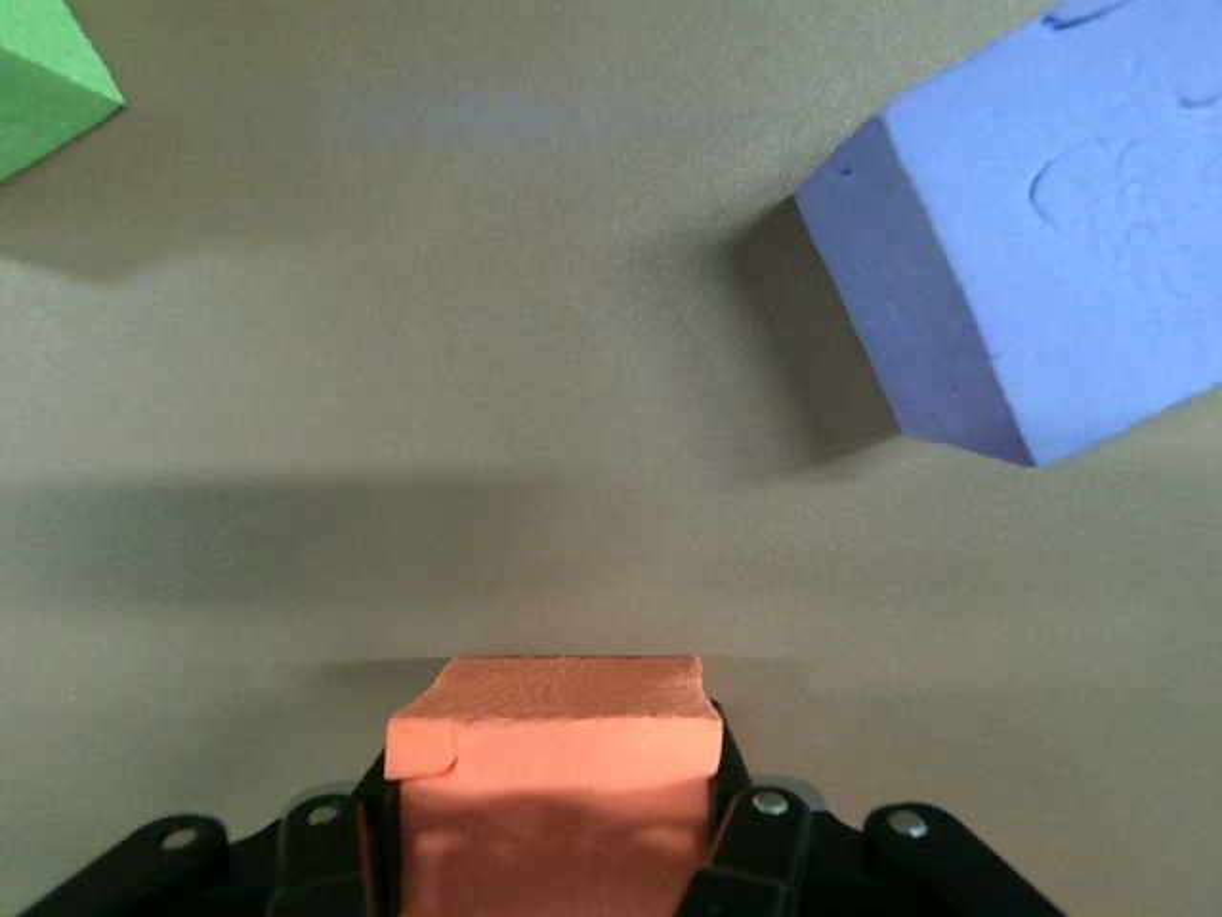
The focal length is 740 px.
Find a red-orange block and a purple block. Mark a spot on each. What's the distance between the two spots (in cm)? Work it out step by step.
Red-orange block: pixel (554, 755), depth: about 12.1 cm
Purple block: pixel (1032, 289), depth: about 10.6 cm
Difference in the image plane: about 10.1 cm
Depth difference = 12.1 - 10.6 = 1.5 cm
Distance = sqrt(difference in the image plane^2 + depth difference^2) = sqrt(10.1^2 + 1.5^2) = 10.2 cm
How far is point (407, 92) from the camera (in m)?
0.162
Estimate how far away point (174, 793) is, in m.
0.186
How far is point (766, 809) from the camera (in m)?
0.112
